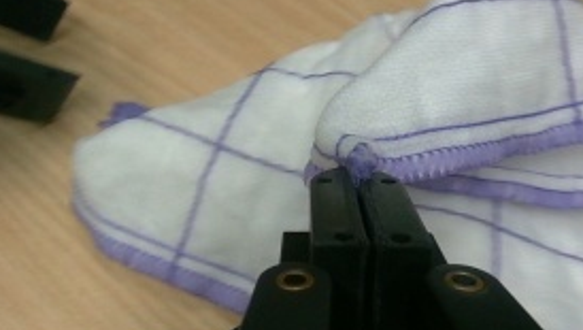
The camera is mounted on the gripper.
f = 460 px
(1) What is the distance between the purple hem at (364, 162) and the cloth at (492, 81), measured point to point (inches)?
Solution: Close to 1.8 inches.
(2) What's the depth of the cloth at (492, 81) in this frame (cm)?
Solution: I'd estimate 13.2 centimeters.
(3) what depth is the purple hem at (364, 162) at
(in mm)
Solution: 120 millimeters.
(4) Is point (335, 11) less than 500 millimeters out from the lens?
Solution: Yep
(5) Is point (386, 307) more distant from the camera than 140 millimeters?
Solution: Nope
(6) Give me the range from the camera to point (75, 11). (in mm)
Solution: The camera is 226 millimeters from point (75, 11).
